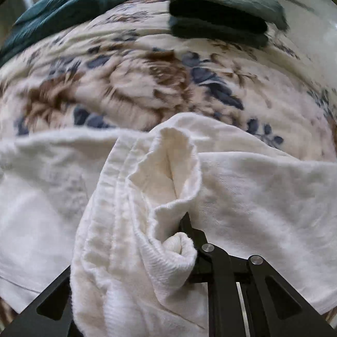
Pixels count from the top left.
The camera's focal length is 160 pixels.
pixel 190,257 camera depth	6.4 cm.
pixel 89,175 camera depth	12.7 cm.
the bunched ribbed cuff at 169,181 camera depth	11.4 cm.
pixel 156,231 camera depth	8.0 cm.
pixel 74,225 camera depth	10.9 cm.
